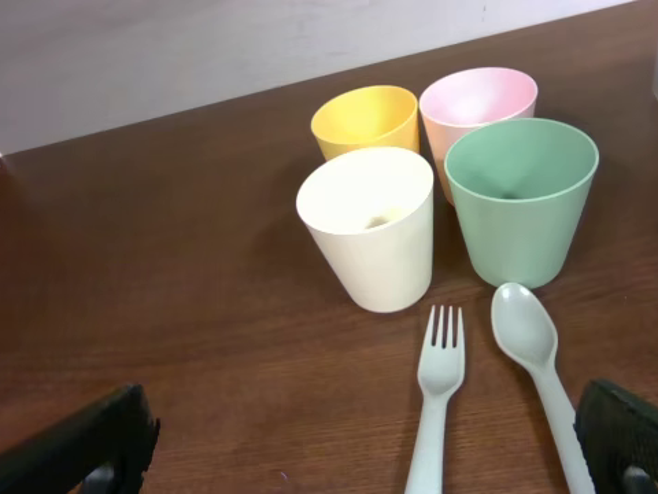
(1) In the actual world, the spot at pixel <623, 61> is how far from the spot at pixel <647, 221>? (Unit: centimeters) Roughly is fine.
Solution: 24 cm
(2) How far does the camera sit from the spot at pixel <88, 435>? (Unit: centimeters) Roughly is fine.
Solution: 8 cm
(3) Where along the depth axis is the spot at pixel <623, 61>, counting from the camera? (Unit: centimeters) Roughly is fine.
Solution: 42 cm
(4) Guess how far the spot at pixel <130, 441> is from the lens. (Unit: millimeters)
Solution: 92 mm
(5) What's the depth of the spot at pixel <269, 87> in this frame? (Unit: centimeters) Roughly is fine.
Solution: 61 cm
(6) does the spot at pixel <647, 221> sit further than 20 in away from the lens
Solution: no
